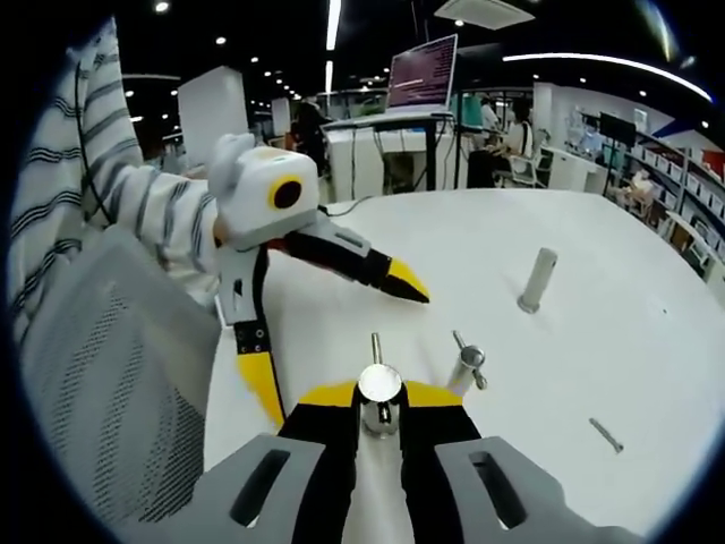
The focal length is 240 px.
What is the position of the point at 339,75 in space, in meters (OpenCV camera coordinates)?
(-0.738, -4.356, 3.799)

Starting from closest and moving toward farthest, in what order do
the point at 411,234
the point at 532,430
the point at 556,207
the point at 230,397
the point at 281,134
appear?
the point at 532,430 → the point at 230,397 → the point at 411,234 → the point at 556,207 → the point at 281,134

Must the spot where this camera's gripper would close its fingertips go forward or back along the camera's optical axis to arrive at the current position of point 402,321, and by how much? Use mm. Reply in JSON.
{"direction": "forward", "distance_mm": 87}

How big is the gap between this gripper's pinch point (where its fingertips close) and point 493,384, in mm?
92

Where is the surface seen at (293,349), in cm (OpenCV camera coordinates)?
(-6.8, 6.2, 19.2)

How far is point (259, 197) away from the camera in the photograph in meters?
0.136

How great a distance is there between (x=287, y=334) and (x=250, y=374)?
0.290 ft

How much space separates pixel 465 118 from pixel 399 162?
2.793 ft

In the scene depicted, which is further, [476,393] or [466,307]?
[466,307]

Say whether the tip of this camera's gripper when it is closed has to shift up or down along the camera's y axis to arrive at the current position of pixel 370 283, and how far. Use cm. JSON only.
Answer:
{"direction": "up", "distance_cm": 5.6}

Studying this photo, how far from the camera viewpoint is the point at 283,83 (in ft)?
12.228

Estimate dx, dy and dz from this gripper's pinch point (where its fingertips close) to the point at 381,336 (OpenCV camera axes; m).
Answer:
(0.003, -0.011, 0.075)

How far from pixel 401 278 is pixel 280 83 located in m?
5.914

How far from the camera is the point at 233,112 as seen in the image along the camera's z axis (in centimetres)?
282.9

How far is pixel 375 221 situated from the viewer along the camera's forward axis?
38.2cm

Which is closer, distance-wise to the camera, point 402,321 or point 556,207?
point 402,321

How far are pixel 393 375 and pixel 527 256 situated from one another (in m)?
0.275

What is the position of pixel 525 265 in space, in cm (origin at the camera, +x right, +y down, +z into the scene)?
(19.5, -1.4, 26.5)

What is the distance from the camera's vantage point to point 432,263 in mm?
280

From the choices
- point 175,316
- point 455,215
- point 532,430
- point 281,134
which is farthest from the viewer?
point 281,134

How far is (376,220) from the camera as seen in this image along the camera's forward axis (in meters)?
0.385

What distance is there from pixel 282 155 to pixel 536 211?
0.493 m

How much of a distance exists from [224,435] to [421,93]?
77.8cm

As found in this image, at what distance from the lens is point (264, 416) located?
0.464ft

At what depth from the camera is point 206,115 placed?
8.270 feet

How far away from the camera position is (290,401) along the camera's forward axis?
0.153m

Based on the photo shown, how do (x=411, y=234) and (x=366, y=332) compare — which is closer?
(x=366, y=332)
